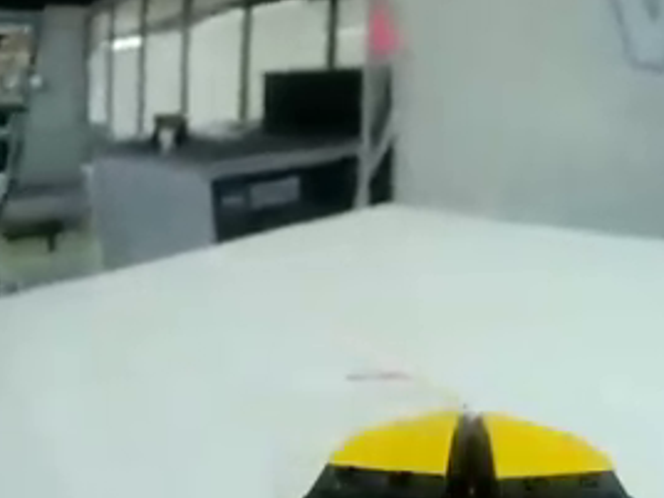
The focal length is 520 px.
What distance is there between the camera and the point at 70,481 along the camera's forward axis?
277 millimetres

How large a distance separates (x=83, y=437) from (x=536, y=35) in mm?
2458

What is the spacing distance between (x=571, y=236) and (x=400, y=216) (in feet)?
1.052

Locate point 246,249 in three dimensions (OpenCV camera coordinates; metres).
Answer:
(-0.129, 0.002, 0.787)

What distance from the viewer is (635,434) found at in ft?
0.971

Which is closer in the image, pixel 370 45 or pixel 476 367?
pixel 476 367

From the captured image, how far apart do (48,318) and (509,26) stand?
2.367 m

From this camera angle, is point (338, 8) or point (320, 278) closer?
point (320, 278)

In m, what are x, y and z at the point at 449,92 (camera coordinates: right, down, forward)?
(0.578, -0.779, 2.497)

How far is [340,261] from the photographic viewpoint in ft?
2.353

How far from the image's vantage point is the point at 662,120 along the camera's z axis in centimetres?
195.3

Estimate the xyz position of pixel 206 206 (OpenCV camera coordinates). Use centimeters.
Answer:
(-49.5, -15.2, 202.7)

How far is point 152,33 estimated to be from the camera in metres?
4.862

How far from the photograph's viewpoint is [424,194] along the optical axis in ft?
8.883

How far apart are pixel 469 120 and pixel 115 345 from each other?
7.590ft

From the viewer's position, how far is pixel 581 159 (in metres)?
2.221

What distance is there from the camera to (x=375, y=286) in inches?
24.47

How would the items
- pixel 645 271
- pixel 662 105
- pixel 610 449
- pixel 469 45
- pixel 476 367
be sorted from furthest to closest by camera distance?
pixel 469 45 → pixel 662 105 → pixel 645 271 → pixel 476 367 → pixel 610 449

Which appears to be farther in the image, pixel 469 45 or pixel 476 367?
pixel 469 45

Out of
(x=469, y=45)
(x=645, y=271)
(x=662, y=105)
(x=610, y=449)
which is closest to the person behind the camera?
(x=610, y=449)

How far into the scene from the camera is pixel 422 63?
8.312ft

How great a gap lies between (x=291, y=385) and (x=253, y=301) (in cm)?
18.7

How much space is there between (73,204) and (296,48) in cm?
200.3
